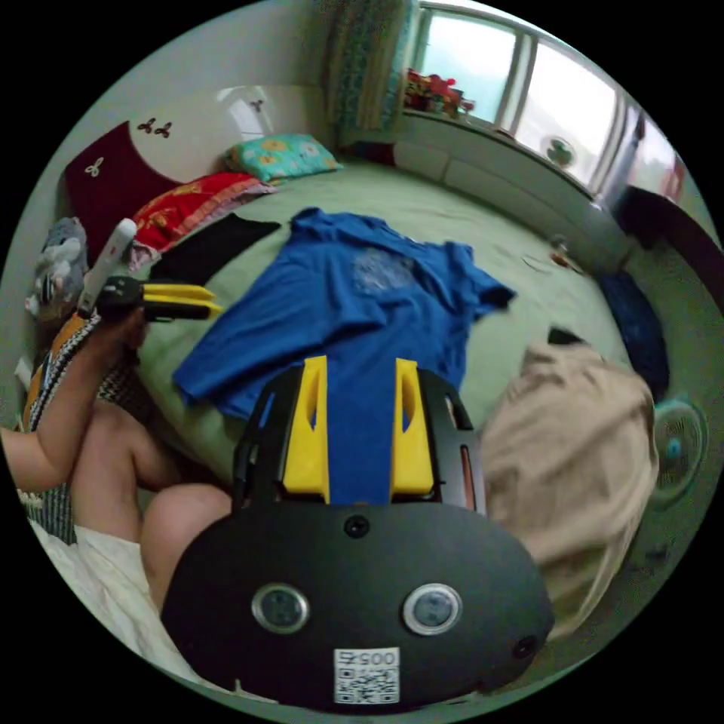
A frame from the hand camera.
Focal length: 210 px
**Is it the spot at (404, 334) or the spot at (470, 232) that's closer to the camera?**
The spot at (404, 334) is nearer.

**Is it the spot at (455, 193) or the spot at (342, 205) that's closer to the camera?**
The spot at (342, 205) is nearer.

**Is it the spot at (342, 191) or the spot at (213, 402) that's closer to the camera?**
The spot at (213, 402) is nearer.

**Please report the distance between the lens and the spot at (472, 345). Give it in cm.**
I'd say 35.4 cm.

